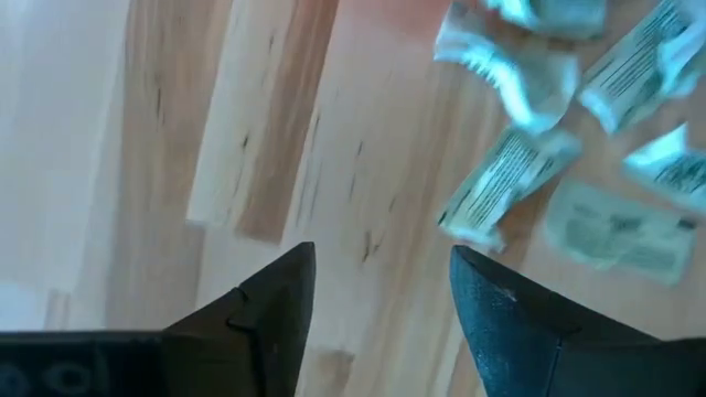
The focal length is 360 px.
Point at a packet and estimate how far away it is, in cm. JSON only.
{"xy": [533, 73], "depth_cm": 14.4}
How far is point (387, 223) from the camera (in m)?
0.153
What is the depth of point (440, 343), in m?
0.156
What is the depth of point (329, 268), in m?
0.156
